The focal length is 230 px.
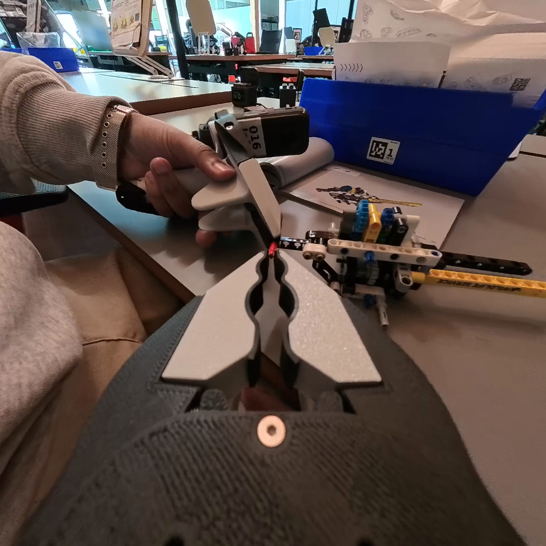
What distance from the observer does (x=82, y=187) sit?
0.307m

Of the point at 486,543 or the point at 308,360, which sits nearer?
the point at 486,543

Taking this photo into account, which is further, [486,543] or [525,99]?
[525,99]

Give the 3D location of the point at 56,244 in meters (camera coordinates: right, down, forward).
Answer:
(-0.591, -0.078, 0.625)

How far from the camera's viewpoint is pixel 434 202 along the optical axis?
0.273m

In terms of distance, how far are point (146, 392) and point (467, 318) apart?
195 millimetres

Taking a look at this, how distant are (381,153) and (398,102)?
0.205 ft

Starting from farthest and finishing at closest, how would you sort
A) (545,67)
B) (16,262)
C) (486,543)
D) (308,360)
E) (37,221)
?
(37,221)
(545,67)
(16,262)
(308,360)
(486,543)

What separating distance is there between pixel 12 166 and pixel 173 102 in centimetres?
61.8

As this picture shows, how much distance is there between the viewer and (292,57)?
239.7 cm

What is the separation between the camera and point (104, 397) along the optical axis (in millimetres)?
60

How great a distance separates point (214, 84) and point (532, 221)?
114.2 cm

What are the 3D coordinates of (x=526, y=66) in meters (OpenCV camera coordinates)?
(0.231, -0.188, 0.209)

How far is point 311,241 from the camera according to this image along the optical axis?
6.33 inches

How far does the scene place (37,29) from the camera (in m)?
1.527

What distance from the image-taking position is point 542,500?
3.72 inches

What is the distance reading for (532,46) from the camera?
0.204m

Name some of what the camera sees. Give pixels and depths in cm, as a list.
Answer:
- loose white pin (382,313): 15.4 cm
- blue bin (413,124): 28.6 cm
- grey table (443,369): 13.3 cm
- lego model (375,251): 13.9 cm
- open instruction booklet (339,189): 29.7 cm
- long yellow beam (478,283): 14.6 cm
